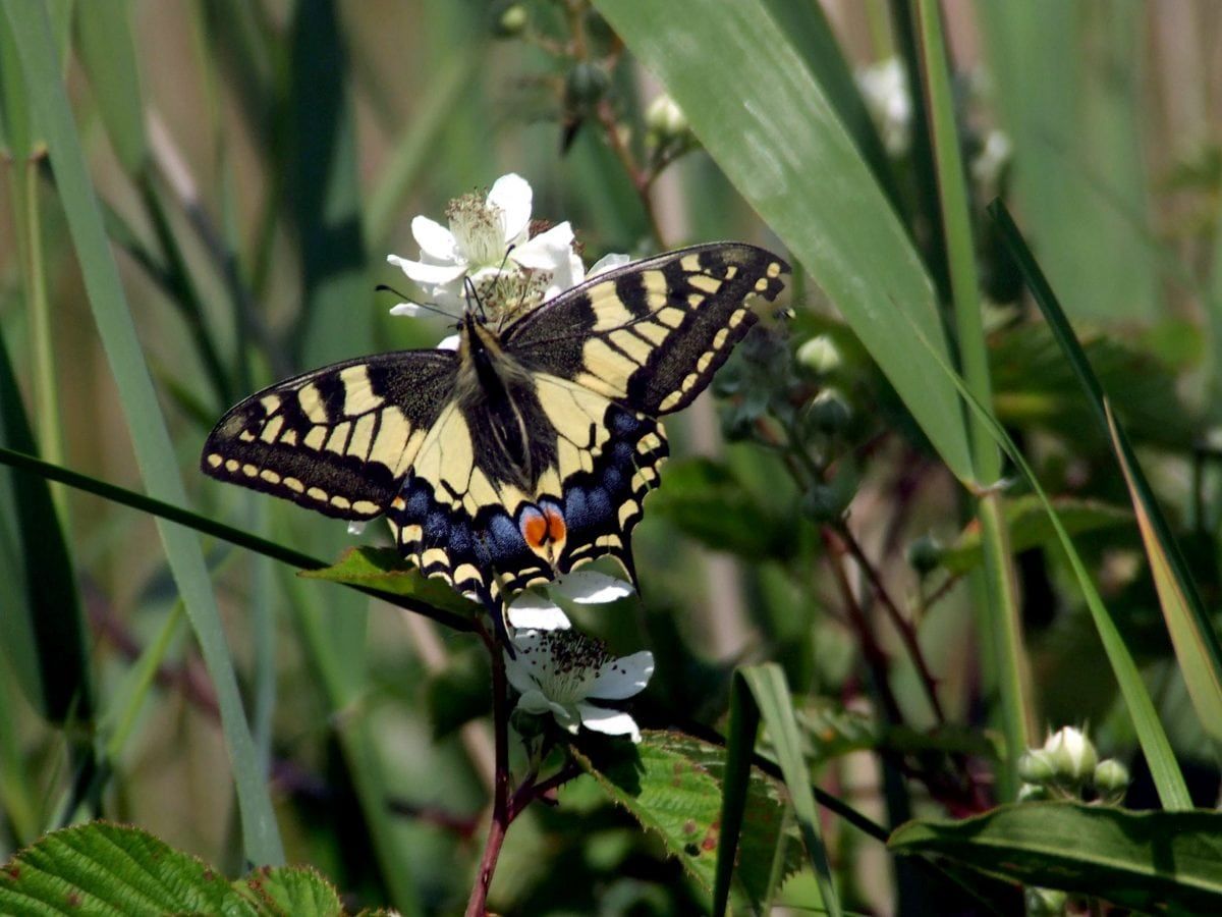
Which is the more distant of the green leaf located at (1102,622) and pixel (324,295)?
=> pixel (324,295)
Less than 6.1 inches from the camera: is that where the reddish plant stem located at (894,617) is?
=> nope
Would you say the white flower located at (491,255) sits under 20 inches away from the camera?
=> yep
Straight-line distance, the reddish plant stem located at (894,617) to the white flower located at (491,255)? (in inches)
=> 3.2 inches
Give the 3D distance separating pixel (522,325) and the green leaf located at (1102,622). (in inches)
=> 3.6 inches
